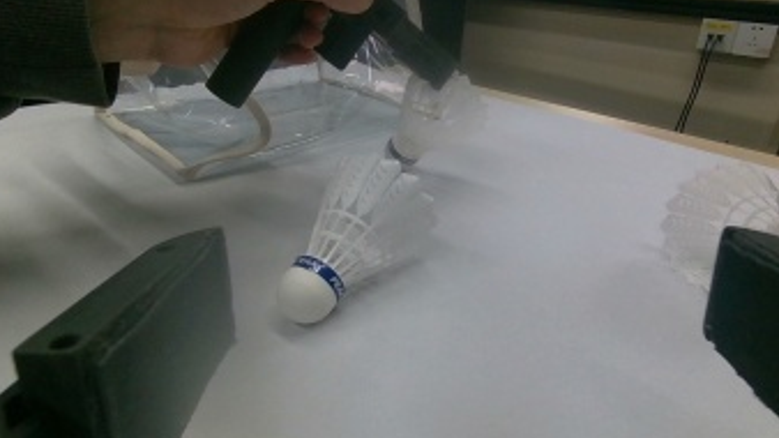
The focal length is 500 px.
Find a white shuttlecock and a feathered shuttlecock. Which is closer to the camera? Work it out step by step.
White shuttlecock: at (374, 220), depth ~ 22.9 cm
Feathered shuttlecock: at (731, 194), depth ~ 26.0 cm
Compare the depths: 22.9 < 26.0
Answer: white shuttlecock
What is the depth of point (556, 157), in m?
0.398
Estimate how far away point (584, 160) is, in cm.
39.6
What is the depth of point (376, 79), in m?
0.511
